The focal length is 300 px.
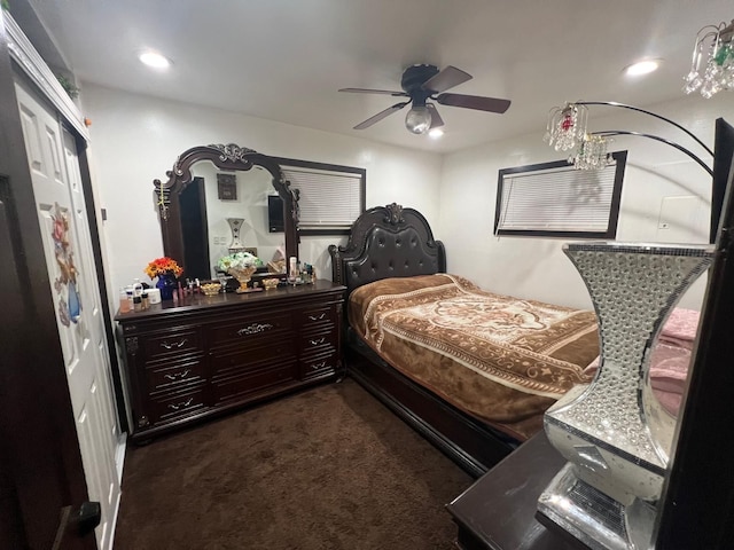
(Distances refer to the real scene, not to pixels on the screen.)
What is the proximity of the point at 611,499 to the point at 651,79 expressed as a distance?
2.42m

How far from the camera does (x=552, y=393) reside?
148 cm

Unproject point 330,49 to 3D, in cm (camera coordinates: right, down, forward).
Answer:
(-19, -118, 156)

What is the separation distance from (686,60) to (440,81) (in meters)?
1.36

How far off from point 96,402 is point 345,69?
219 cm

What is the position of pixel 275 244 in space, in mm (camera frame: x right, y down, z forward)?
(-840, -280, 2756)

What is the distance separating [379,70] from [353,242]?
1629mm

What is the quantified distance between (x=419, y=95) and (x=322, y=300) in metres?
1.69

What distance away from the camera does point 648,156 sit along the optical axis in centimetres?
231

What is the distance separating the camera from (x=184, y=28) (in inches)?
54.8

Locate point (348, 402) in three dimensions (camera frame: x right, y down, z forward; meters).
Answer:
(-0.16, 1.06, 2.48)

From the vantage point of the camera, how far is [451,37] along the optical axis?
57.2 inches

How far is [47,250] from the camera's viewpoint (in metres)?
1.00

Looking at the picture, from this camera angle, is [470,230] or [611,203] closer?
[611,203]

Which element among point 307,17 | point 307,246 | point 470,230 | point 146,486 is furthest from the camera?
point 470,230

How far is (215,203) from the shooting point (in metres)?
2.46

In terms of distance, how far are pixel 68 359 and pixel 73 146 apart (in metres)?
1.29

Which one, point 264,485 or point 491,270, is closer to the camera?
point 264,485

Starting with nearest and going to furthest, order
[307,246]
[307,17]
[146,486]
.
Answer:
[307,17], [146,486], [307,246]

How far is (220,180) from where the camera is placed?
2.45 metres

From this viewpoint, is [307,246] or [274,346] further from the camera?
[307,246]

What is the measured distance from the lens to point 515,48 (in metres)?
1.54

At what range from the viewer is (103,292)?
1869 millimetres
